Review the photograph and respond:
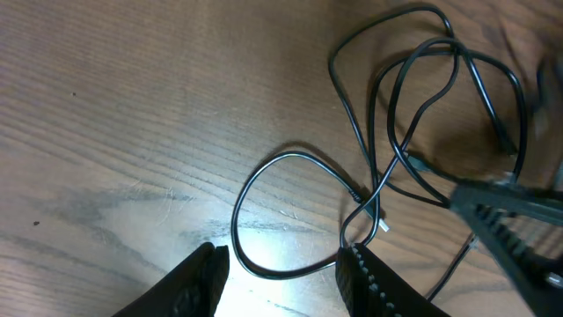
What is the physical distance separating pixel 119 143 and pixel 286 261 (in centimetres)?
16.0

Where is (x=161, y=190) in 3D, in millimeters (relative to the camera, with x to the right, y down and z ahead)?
(-95, 25, 221)

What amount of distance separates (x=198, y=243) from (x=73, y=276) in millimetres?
104

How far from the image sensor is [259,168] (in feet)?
0.726

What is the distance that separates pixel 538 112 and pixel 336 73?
0.170 metres

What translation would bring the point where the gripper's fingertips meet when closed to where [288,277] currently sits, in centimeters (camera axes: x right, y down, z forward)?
(0.5, 6.5, 14.1)

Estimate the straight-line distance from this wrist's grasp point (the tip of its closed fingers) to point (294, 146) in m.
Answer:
0.135

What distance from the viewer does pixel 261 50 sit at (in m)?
0.211

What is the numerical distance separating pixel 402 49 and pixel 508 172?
13.7 centimetres

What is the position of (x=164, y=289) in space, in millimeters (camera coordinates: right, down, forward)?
(-26, 29, 63)

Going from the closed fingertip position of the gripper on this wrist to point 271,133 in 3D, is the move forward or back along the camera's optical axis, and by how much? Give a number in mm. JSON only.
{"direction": "forward", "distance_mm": 125}

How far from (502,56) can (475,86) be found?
3.1 centimetres

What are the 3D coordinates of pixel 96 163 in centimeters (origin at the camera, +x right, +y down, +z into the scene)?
(-14.3, 0.3, 21.6)

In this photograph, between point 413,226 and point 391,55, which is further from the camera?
point 413,226

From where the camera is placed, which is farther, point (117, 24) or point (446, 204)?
point (446, 204)

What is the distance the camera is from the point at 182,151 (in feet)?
0.716

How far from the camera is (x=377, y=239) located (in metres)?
0.237

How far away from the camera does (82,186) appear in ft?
0.714

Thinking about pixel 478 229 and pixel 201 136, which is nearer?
pixel 478 229

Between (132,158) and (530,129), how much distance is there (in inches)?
12.55

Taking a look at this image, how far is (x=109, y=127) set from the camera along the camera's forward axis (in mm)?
213

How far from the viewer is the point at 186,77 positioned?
211 millimetres

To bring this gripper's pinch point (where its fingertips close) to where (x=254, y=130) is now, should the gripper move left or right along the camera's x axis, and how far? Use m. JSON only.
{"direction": "left", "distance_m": 0.021}

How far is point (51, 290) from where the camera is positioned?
0.228 metres

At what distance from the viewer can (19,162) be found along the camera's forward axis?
21.2 cm
